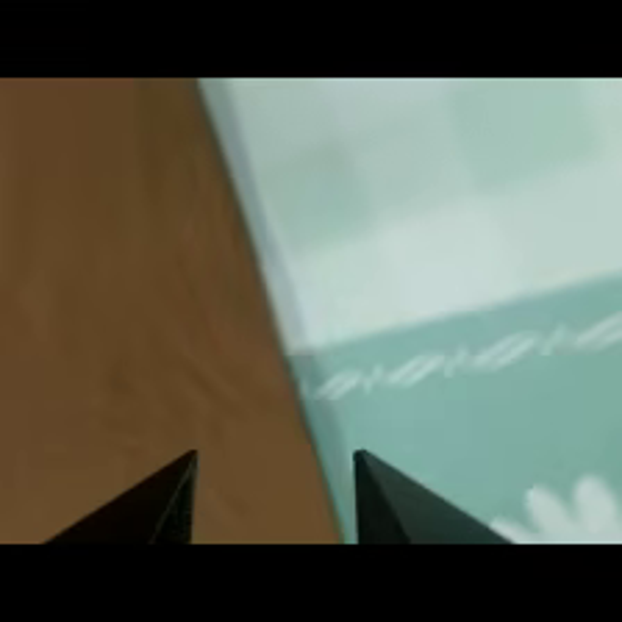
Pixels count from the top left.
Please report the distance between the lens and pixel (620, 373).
0.218 m

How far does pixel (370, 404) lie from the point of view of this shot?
0.267 m

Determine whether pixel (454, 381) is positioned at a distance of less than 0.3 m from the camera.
Yes

